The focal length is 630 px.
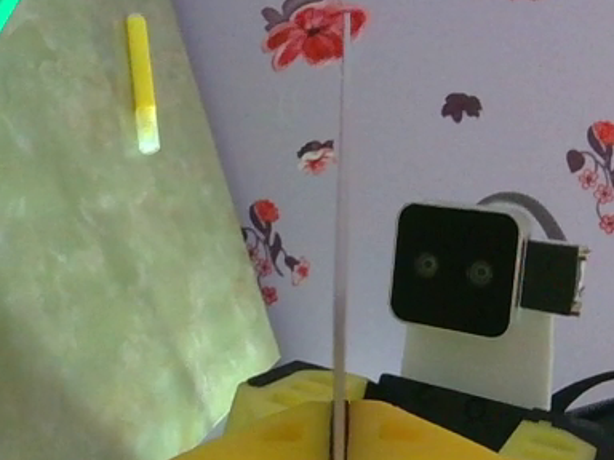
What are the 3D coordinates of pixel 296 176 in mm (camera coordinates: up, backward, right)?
(60, -698, -11)

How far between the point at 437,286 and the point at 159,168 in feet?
1.182

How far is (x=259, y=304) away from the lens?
0.656 metres

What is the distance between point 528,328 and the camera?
199 mm

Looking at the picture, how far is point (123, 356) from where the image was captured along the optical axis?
1.278 feet

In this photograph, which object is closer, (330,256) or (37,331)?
(37,331)

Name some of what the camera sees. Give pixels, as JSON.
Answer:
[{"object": "card", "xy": [341, 219]}]

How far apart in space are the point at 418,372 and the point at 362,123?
0.500 metres

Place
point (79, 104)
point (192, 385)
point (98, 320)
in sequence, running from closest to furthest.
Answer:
point (98, 320)
point (79, 104)
point (192, 385)

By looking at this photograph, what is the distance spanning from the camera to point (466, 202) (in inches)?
26.22

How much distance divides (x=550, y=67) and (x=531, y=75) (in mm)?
21

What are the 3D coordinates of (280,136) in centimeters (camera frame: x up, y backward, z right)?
(10.4, -69.9, -2.9)

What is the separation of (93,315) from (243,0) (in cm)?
45.1

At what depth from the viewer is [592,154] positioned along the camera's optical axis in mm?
639

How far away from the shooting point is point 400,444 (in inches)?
3.01

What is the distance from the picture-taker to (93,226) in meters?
0.401

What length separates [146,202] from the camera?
0.478m
